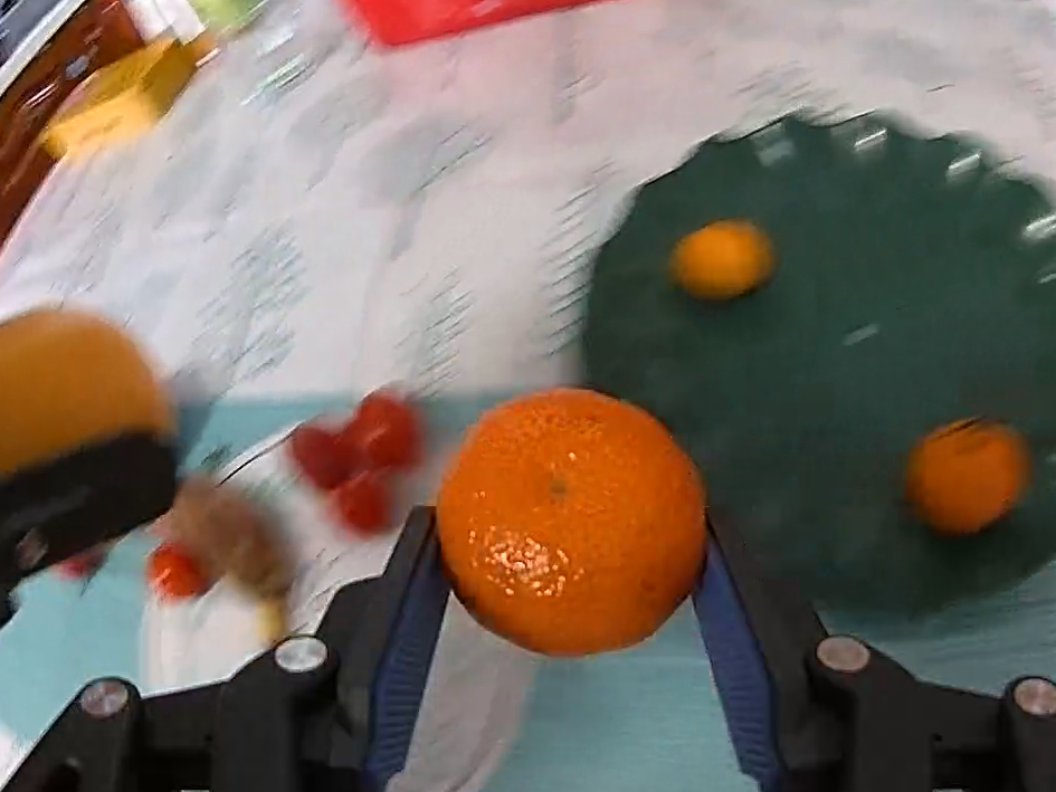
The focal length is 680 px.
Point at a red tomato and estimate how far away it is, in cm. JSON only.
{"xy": [383, 431], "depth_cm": 28.0}
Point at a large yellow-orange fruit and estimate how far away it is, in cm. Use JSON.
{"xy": [569, 502], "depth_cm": 10.1}
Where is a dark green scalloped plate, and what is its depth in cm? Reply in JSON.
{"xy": [935, 289], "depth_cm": 27.0}
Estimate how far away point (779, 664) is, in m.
0.08
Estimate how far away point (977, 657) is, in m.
0.20
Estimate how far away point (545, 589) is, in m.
0.10
